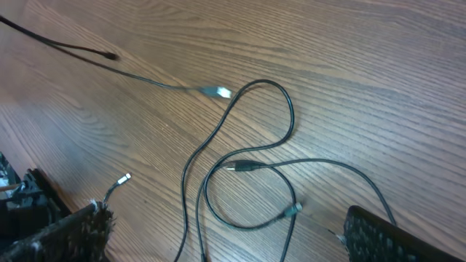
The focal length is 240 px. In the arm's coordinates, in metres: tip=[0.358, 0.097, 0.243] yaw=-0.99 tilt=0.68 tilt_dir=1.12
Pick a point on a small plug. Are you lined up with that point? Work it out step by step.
Small plug: at (212, 91)
Spot straight below the gripper: (303, 179)
Gap right in the image: about -0.143 m
Gap up in the image: about 0.144 m
Image right, in the arm's axes = (cos(yaw), sin(yaw)) = (cos(-0.99), sin(-0.99)) = (0.549, -0.836)
Image up, in the arm's axes = (-sin(yaw), cos(yaw)) = (0.836, 0.549)
Move = gap right * image right + gap up * image up = -0.143 * (0.549, -0.836) + 0.144 * (0.836, 0.549) = (0.042, 0.199) m
New position = tip + move = (0.358, 0.097) + (0.042, 0.199) = (0.400, 0.296) m
Length of the move = sqrt(0.042^2 + 0.199^2) = 0.203 m
Lined up (within 0.02 m)? 0.203 >= 0.02, so no
